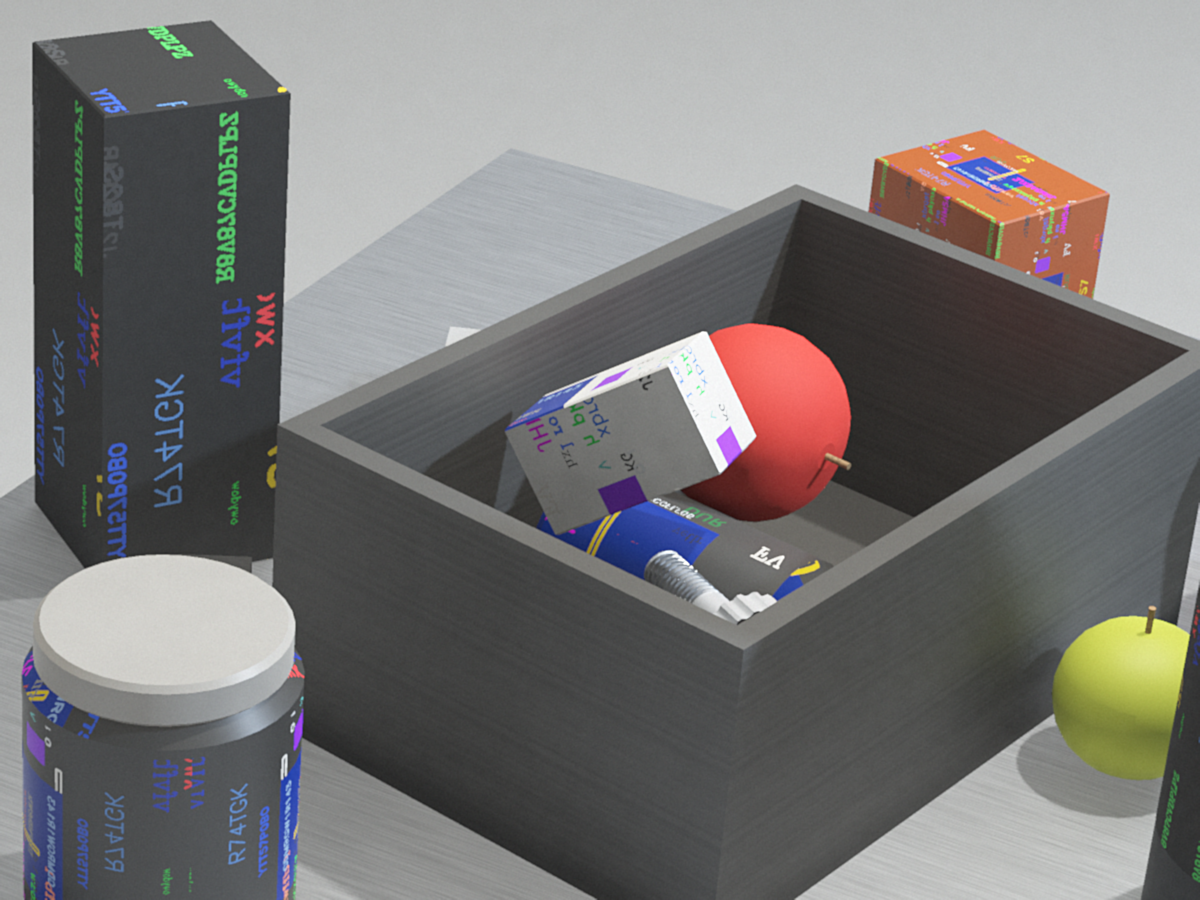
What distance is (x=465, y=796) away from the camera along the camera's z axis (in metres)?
1.156

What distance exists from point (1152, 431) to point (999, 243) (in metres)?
0.164

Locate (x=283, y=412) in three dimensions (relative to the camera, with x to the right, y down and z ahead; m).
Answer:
(-0.132, -0.016, 1.415)

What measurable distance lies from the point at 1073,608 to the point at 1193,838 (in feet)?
0.514

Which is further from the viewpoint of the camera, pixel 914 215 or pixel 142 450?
pixel 914 215

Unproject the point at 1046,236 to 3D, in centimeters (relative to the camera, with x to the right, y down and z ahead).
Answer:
(18.3, -8.8, 138.8)

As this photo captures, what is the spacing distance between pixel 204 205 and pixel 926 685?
312 millimetres

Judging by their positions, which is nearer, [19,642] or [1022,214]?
[19,642]

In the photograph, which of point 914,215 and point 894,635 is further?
point 914,215

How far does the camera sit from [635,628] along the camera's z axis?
1076mm

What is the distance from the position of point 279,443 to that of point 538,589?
117 millimetres

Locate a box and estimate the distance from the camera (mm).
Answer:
[631, 434], 1188 mm

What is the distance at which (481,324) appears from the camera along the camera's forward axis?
1.501 m

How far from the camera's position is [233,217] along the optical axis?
122.9 centimetres

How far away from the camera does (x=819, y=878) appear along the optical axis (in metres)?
1.148

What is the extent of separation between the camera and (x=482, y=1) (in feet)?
12.594

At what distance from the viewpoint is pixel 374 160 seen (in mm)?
3428

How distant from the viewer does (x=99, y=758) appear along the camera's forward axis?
3.383ft
